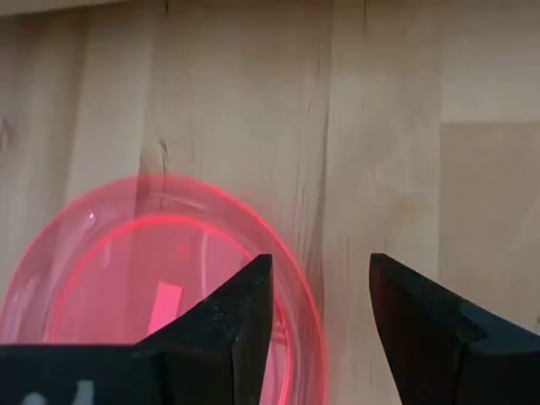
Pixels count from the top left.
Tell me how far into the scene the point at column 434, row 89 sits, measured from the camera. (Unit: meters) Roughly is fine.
Looks like 0.15 m.
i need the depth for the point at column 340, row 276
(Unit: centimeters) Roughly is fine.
I'd say 16 cm.
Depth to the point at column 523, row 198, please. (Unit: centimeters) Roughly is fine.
14 cm, roughly.
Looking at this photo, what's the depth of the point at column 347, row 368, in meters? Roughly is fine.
The camera is 0.15 m from the point at column 347, row 368.
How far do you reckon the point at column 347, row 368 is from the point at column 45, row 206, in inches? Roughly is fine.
I get 7 in.
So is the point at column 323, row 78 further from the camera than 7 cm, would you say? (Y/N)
Y
